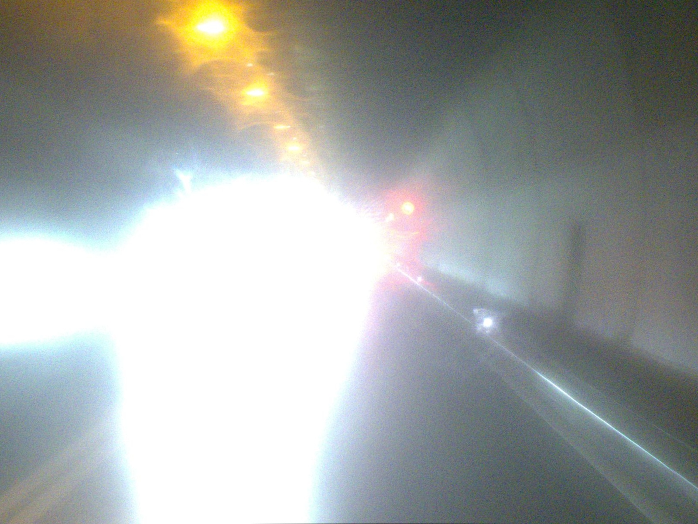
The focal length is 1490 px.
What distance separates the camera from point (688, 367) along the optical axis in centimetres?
1374

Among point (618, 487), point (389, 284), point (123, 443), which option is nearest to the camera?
point (618, 487)

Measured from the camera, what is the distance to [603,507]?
341 inches

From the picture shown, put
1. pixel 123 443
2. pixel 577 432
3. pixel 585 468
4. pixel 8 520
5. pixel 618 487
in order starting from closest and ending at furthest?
pixel 8 520
pixel 618 487
pixel 585 468
pixel 123 443
pixel 577 432

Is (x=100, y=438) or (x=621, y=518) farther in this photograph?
(x=100, y=438)

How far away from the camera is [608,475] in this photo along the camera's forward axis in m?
9.61

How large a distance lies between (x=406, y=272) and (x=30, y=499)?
79.3 feet

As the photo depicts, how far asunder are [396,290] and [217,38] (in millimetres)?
9397

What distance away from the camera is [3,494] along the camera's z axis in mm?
8459

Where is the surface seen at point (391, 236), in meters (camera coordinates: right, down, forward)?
(0.92, -0.54, 32.66)

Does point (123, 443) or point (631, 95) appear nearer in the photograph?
point (123, 443)

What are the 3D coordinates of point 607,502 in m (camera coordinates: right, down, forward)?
(1.63, 1.50, 9.41)

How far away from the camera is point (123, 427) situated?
11849mm

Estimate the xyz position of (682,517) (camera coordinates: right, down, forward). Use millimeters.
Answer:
(1803, 1375, 8072)

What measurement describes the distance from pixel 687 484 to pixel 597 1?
426 inches

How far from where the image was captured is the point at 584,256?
23.7 meters

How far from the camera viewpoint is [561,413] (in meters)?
12.8

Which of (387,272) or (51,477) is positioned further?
(387,272)

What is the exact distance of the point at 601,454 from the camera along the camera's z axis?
1035cm

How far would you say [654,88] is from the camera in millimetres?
16796

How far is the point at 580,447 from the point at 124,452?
3.30 m

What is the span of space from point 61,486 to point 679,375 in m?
7.25

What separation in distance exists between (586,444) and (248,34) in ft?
49.3
